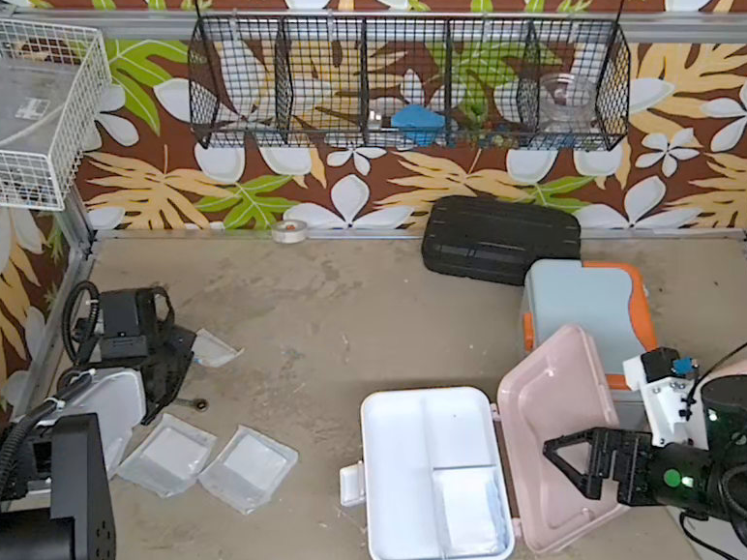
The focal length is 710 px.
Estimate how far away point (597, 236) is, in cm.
127.4
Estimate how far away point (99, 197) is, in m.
1.225
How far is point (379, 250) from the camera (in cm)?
121.9
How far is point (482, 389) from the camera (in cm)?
88.2
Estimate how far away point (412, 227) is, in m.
1.280
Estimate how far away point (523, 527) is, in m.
0.773
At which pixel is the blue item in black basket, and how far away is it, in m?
(420, 124), 0.962 m
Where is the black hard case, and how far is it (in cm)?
(474, 237), 114.3 cm
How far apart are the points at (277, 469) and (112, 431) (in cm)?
35.6
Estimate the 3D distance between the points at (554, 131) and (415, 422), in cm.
45.3
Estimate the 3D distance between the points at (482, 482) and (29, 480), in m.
0.491
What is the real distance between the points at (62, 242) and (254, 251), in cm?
33.8
